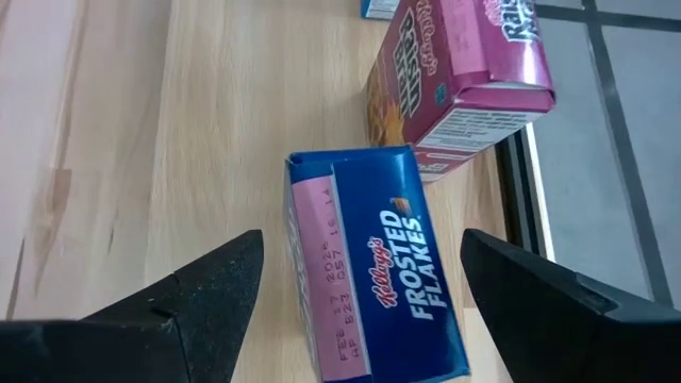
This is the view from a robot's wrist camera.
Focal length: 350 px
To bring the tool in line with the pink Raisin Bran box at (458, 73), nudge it right.
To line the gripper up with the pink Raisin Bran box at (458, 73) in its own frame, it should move 31 millimeters right and 51 millimeters up.
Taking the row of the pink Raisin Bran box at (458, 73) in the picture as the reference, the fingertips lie below it.
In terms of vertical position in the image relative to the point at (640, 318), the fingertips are further up.
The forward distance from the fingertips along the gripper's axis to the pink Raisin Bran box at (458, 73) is 32 millimeters.
